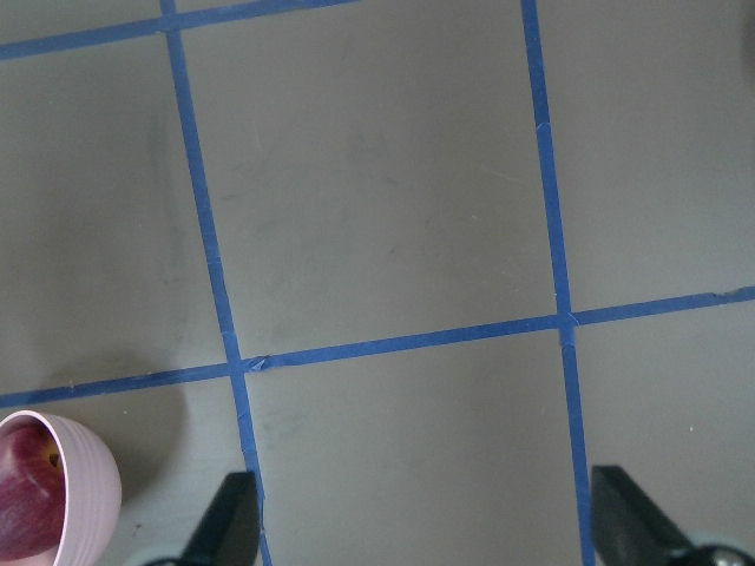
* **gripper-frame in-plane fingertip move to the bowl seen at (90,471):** Left: 20 cm and down: 8 cm.
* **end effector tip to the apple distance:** 30 cm.
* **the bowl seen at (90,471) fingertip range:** 28 cm.
